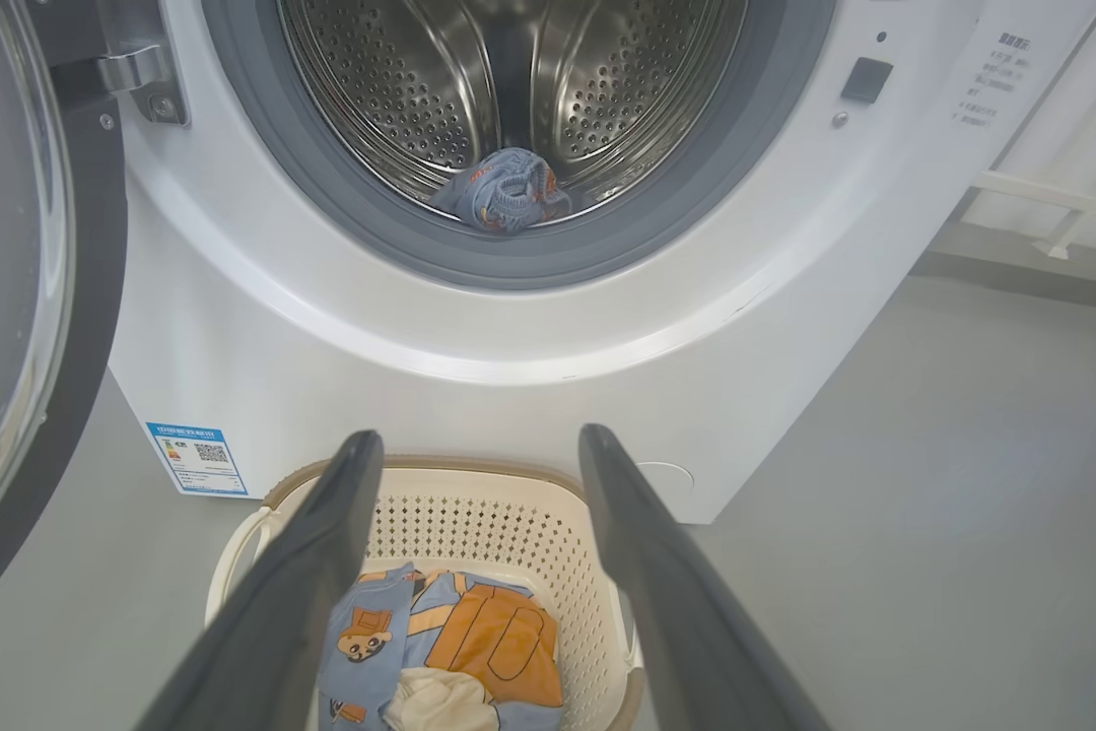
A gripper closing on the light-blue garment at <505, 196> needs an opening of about 62 mm.
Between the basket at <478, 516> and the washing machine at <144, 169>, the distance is 378 mm.
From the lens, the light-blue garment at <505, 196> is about 370 mm away.
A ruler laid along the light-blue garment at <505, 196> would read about 88 mm.
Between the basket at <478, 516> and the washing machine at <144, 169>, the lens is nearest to the washing machine.
